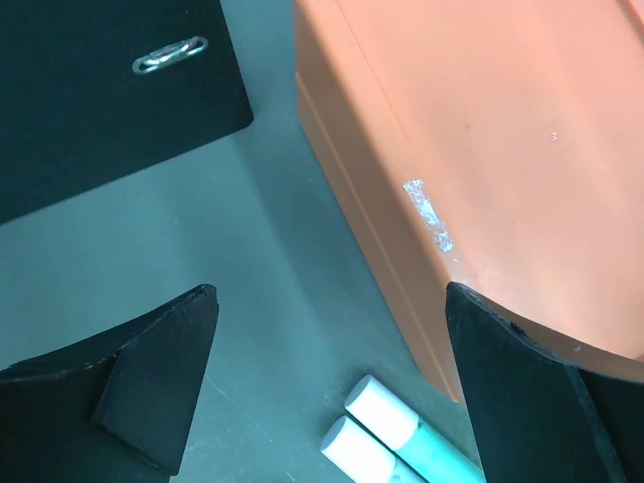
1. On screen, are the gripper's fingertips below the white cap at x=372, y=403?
no
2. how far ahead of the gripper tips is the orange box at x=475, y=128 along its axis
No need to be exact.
8 cm
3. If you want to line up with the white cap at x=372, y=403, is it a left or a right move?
right
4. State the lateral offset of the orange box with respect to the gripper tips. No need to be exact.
right: 7 cm
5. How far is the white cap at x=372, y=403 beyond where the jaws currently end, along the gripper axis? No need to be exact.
1 cm
